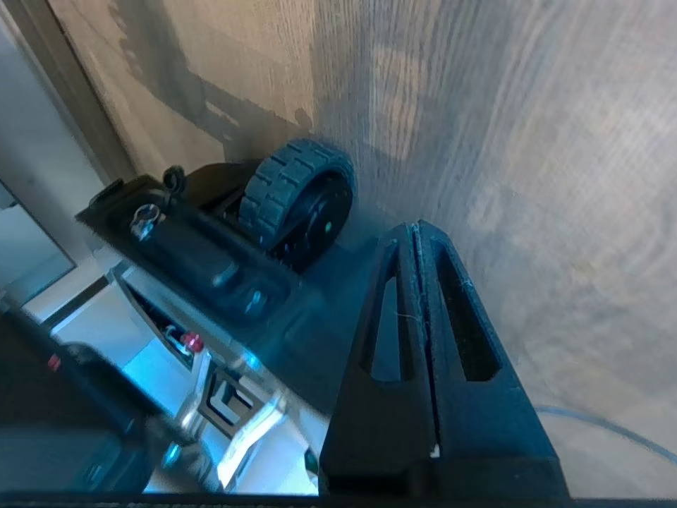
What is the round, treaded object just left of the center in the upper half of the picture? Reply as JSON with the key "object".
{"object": "wheel"}
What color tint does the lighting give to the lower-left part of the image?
It has a blue or cyan tint.
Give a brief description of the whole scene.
A pair of black gripper fingers with slotted openings points into the view above a wood-grain floor. To their left is a dark piece of equipment with a chunky treaded tire, along with shiny metallic parts lit in blue. A thin cable runs across the floor at the lower right.
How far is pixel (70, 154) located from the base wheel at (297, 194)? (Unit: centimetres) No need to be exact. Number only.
70
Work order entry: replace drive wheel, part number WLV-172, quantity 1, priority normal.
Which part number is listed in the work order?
WLV-172
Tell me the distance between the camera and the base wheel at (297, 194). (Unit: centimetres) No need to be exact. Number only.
46
